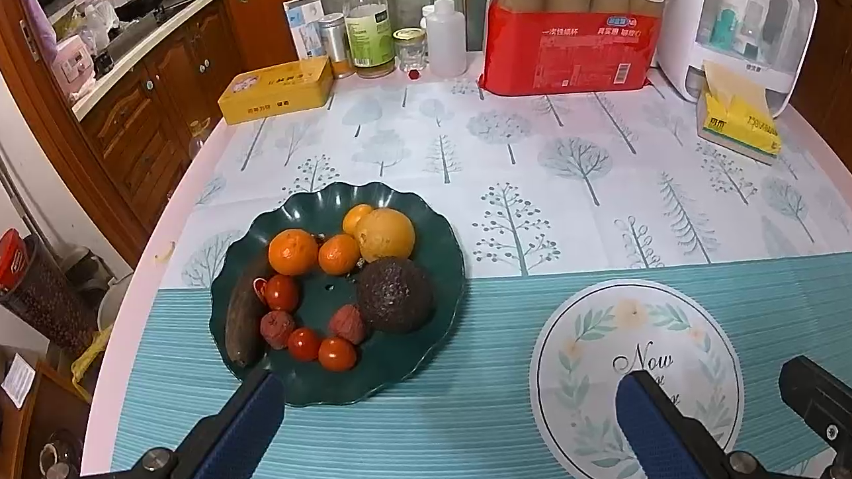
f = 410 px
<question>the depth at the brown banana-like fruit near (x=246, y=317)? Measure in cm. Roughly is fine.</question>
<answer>31</answer>
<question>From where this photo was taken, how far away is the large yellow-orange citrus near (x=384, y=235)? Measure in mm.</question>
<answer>346</answer>
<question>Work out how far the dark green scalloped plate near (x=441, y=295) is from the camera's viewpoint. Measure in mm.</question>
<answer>345</answer>
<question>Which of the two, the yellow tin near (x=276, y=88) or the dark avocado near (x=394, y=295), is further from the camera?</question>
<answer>yellow tin</answer>
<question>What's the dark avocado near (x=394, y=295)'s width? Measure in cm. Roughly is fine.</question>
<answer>6</answer>
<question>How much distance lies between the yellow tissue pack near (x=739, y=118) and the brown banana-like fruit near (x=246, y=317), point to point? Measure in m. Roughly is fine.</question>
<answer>0.66</answer>
